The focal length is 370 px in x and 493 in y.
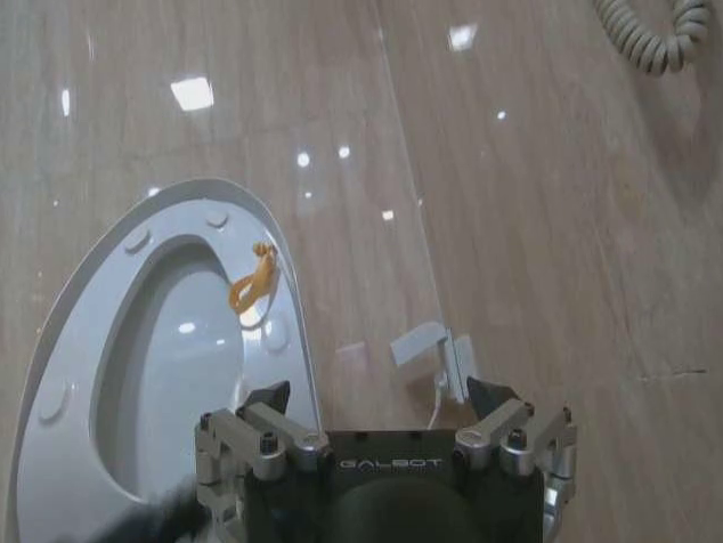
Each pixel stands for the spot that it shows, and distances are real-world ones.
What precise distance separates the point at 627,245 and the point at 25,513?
0.704 metres

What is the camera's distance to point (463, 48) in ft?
1.942

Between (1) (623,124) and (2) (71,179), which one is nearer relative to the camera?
(1) (623,124)

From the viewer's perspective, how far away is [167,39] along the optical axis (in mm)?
1036

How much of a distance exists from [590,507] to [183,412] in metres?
0.561

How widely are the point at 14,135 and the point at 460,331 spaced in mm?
1179

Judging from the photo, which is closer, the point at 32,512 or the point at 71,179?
the point at 32,512

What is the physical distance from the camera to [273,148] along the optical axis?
0.981 m

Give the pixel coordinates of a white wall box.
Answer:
(438, 348)

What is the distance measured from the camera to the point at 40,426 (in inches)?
18.79

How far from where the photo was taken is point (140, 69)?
101.1 cm

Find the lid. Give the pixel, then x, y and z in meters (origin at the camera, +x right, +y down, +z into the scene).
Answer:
(66,307), at (-0.459, 0.042, 0.567)

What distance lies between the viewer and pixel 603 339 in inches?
14.54

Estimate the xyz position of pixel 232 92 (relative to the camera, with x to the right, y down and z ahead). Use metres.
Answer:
(-0.357, -0.368, 1.011)

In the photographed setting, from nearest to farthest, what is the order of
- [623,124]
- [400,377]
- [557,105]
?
1. [623,124]
2. [557,105]
3. [400,377]

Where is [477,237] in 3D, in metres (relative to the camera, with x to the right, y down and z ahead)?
(0.201, -0.044, 0.640)

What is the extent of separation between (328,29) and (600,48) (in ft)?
2.948

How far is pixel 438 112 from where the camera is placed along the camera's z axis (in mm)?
733

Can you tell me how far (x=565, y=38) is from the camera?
0.365 meters
